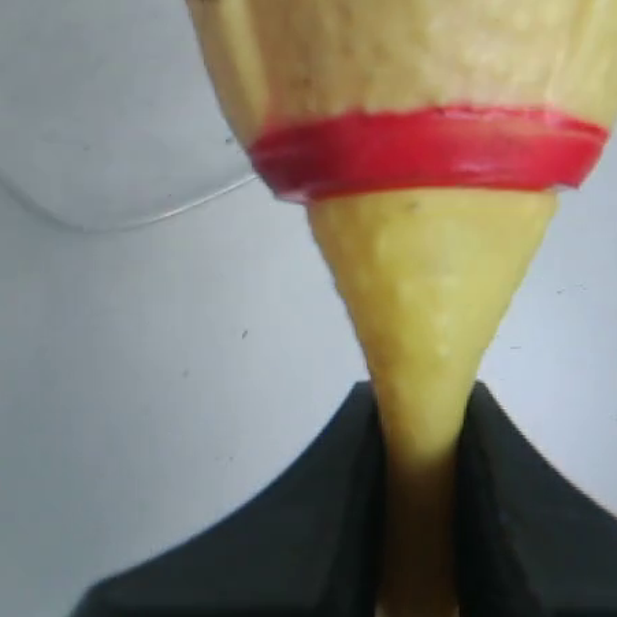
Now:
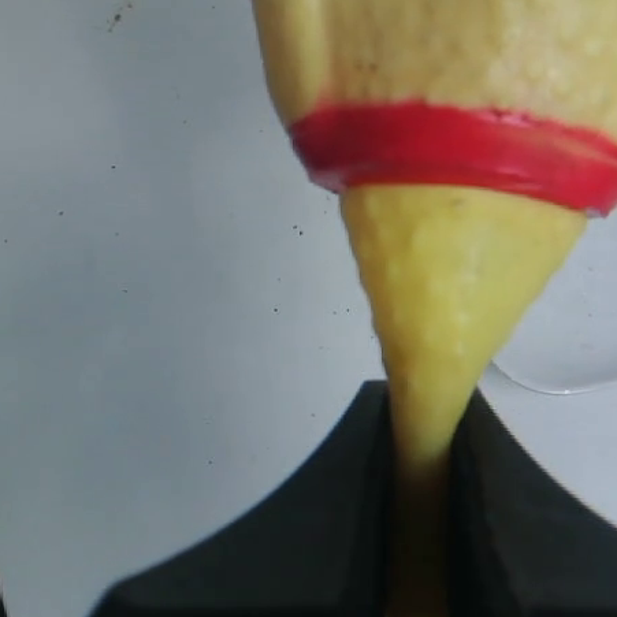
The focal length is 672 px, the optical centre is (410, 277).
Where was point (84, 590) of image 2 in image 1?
out of view
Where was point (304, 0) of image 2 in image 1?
moved
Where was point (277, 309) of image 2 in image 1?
out of view
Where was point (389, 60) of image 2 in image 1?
moved
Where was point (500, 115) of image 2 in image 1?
moved
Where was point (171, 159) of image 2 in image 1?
out of view
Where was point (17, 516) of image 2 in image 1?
out of view
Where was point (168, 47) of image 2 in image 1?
out of view
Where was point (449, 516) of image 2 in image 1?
on the gripper
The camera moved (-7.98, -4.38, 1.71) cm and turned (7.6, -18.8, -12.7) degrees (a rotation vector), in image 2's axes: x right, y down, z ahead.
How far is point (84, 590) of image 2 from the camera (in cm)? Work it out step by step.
In image 1: out of view, so can't triangulate
Depth ≈ 28.9 cm
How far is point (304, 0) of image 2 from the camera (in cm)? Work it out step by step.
In image 1: it moved, so can't triangulate
Depth ≈ 9.1 cm
